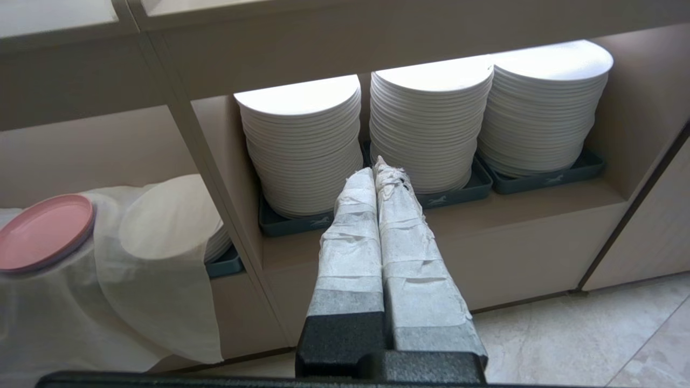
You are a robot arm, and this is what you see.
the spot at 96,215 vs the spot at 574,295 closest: spot at 96,215
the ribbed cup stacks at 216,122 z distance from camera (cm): not found
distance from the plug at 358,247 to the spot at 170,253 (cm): no plug visible
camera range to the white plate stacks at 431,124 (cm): 65.9
